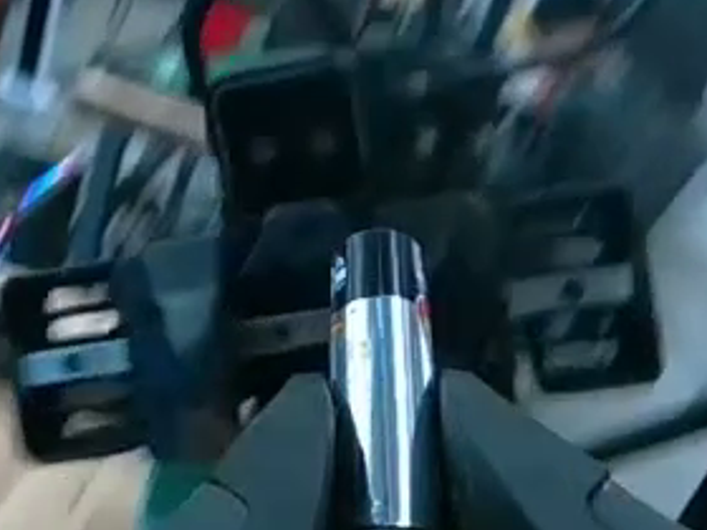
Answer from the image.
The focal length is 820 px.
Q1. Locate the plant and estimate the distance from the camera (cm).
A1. I can't find the plant in this picture.

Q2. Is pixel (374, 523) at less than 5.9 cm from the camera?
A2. No.

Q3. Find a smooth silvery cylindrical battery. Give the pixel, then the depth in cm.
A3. (382, 382), 9.7 cm

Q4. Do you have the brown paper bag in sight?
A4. No.

